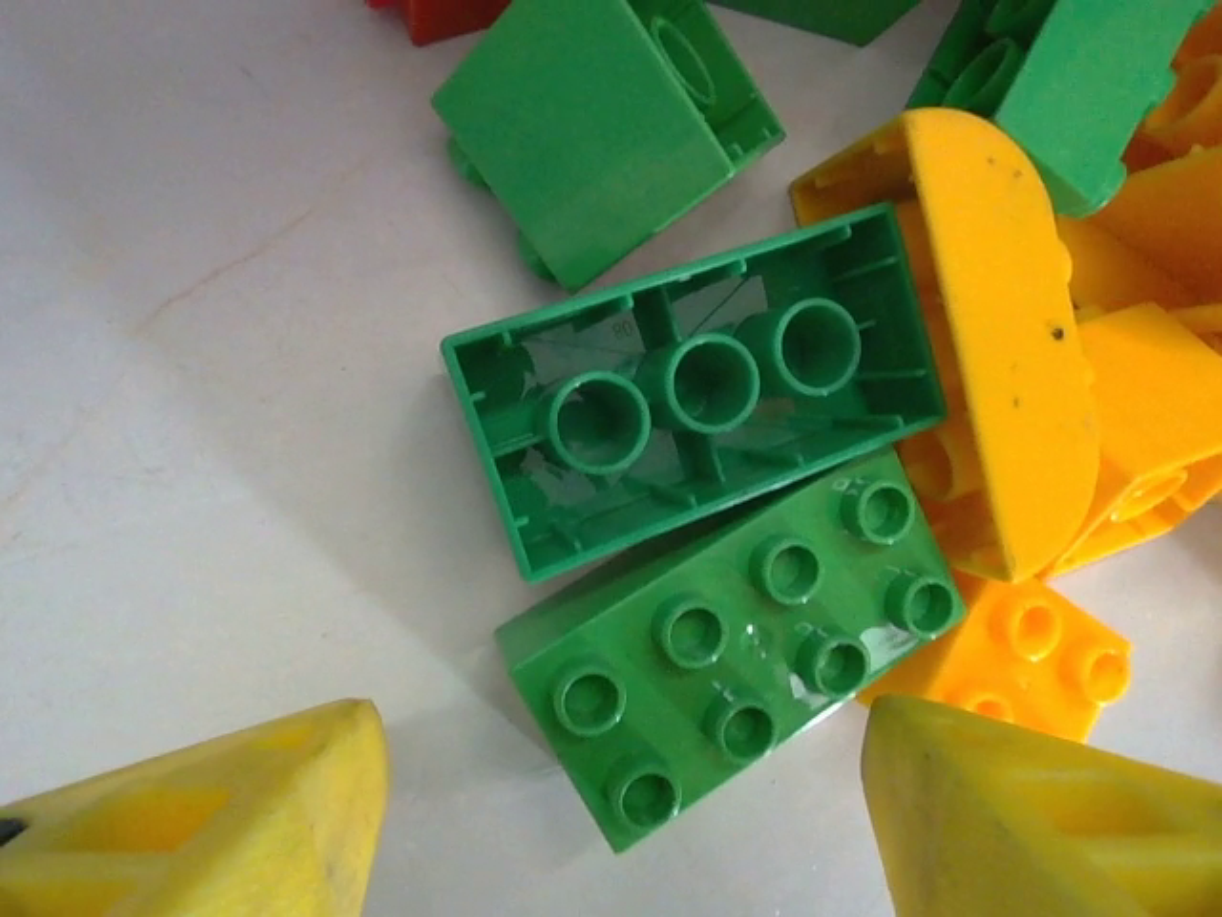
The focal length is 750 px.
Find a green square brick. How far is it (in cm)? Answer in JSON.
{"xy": [1066, 75], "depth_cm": 9.8}
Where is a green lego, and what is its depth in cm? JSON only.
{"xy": [680, 660], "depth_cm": 9.8}
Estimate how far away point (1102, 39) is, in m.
0.10
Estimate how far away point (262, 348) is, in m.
0.10
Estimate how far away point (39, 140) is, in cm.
9.7
